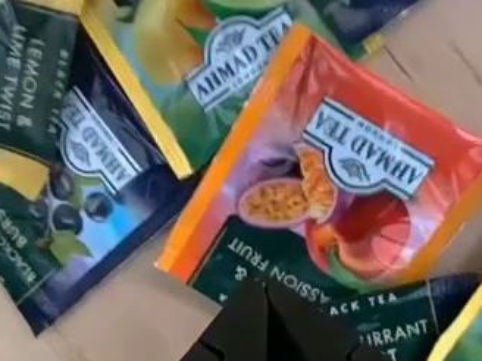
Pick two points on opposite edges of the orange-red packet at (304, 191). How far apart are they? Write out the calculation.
Actual size: about 6.5 cm
Edges: (225, 143), (430, 268)
Size in the image = sqrt((430 - 225)^2 + (268 - 143)^2) = 240 px
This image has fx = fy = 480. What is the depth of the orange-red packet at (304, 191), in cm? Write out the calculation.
Depth = focal length * actual size / size in the image = 480 * 6.5 / 240 = 13.0 cm
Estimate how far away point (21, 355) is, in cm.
16.1
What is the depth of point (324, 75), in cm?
12.3
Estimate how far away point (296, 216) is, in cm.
13.0
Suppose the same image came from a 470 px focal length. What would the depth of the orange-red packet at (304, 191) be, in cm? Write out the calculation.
Depth = focal length * actual size / size in the image = 470 * 6.5 / 240 = 12.7 cm
